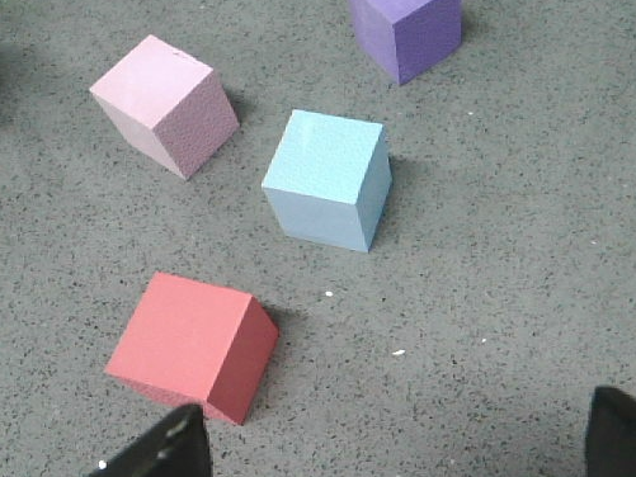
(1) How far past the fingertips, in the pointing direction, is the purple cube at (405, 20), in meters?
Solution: about 0.365 m
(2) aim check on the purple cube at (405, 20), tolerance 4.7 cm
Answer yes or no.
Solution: no
